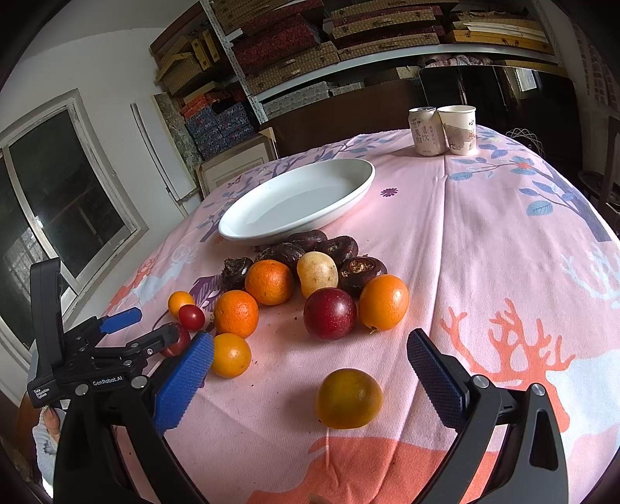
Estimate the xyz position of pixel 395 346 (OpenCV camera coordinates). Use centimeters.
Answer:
(5.7, 5.6, 15.0)

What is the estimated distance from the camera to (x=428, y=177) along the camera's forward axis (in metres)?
0.311

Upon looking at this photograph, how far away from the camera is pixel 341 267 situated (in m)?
0.210

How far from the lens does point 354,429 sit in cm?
11.5

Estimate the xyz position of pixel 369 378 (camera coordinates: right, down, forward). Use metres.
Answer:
(0.031, 0.061, 0.116)

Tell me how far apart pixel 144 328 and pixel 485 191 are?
50.9cm

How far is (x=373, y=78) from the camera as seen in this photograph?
0.994 meters

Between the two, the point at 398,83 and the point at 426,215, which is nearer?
the point at 426,215

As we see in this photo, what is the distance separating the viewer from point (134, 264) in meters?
1.097

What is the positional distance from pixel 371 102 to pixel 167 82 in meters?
1.413

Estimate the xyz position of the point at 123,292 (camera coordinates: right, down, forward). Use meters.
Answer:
(-0.413, 0.062, 0.401)

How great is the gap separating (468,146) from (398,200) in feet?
0.652

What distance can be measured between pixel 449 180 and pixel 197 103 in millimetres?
1719

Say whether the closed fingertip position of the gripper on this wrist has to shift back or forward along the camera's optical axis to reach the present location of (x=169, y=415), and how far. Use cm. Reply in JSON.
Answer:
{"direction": "back", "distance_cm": 6.9}

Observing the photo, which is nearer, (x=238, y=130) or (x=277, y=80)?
(x=277, y=80)

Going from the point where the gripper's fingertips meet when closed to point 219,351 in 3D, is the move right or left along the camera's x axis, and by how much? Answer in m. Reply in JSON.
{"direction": "left", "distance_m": 0.071}

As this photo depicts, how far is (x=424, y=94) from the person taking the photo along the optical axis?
2.725 feet

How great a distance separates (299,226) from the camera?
10.11 inches

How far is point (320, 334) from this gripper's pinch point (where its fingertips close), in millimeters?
35

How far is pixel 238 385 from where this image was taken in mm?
167

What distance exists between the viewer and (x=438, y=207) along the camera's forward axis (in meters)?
0.247

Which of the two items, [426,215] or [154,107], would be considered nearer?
[426,215]

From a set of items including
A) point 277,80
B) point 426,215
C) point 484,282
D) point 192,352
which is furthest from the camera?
point 277,80

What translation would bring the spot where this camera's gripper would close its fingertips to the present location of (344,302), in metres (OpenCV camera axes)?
(0.021, -0.010, 0.032)

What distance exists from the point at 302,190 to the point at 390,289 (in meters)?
0.314

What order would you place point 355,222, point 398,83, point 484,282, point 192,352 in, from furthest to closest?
1. point 398,83
2. point 355,222
3. point 484,282
4. point 192,352

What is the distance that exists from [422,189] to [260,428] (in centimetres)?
32.6
